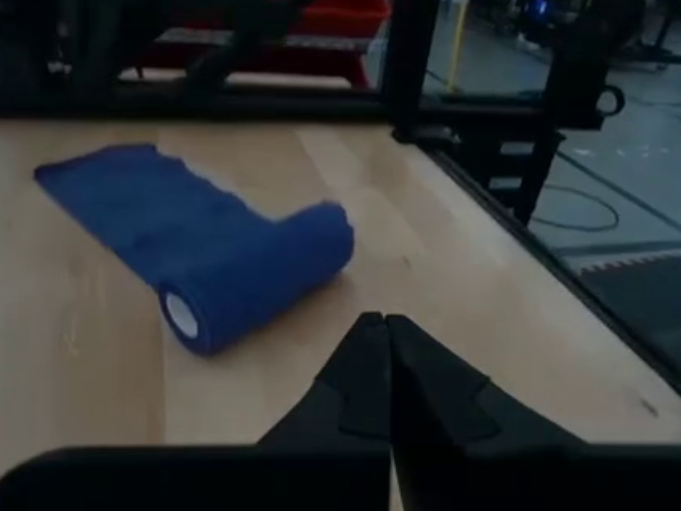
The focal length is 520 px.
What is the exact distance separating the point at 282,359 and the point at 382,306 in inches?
2.80

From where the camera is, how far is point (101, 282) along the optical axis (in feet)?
0.917

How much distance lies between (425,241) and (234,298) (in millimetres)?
165

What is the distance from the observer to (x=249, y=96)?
522 millimetres

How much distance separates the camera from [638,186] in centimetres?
260.3

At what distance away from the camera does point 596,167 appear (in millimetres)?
2752

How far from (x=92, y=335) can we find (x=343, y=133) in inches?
13.60

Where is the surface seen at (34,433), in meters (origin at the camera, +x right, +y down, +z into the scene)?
(-0.117, 0.068, 0.198)

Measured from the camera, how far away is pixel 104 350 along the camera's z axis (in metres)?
0.239

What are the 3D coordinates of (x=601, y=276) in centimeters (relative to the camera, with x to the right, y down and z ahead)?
(88.8, 7.0, 175.3)

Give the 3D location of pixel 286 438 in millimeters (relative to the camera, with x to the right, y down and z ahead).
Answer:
(-6, 21, 59)

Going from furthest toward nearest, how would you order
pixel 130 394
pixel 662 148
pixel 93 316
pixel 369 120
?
pixel 662 148
pixel 369 120
pixel 93 316
pixel 130 394

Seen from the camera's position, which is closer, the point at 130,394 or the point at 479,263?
the point at 130,394

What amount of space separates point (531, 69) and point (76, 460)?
4.683 m

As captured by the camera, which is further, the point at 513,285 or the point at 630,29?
the point at 630,29

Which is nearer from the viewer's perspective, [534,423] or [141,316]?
[534,423]

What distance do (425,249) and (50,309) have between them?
0.227 m

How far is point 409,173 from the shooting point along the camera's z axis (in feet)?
1.509

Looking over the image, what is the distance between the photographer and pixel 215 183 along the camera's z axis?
39.5 centimetres

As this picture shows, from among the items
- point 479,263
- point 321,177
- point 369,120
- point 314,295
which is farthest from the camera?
point 369,120

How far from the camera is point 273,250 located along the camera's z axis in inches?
10.37

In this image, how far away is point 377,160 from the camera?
0.476 meters

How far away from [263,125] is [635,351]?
37.7 cm
